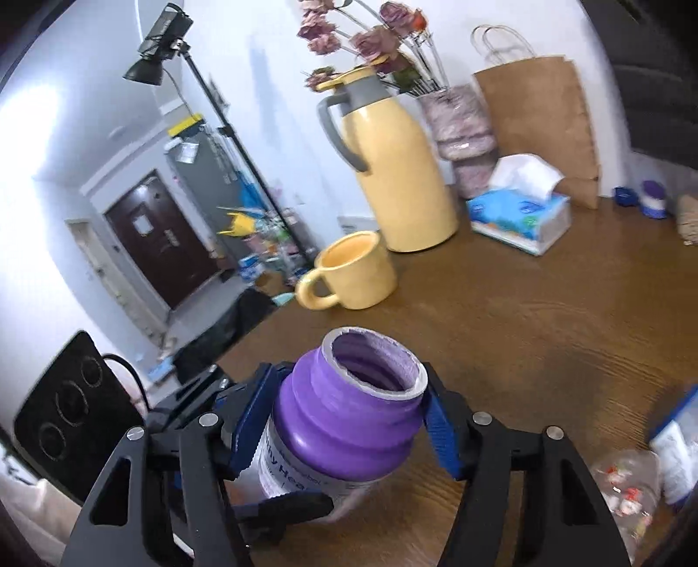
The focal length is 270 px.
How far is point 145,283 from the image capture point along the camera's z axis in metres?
3.394

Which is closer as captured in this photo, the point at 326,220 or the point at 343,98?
the point at 343,98

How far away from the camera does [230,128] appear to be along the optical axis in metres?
0.671

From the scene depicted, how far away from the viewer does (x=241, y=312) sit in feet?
3.083

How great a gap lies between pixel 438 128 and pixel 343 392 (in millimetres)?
509

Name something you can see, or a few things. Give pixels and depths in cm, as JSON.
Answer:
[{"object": "yellow thermos jug", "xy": [402, 174], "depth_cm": 35.5}, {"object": "tissue box", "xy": [518, 217], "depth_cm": 28.6}]

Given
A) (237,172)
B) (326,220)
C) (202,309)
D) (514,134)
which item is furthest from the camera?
(202,309)

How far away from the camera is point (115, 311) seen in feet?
7.694

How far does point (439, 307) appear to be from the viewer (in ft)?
1.019

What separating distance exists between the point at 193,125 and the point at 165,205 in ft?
5.955

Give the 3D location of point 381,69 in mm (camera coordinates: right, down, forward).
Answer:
(59, -371, 321)

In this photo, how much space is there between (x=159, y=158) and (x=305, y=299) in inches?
164.77

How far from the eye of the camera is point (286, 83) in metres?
0.814

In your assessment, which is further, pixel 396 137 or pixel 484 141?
pixel 484 141

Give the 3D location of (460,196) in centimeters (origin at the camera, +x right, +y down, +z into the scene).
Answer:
(24.8, -21.5, 51.3)

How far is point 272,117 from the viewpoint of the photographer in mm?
1093

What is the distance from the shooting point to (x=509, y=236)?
0.317m

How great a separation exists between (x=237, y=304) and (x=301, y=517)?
945 mm
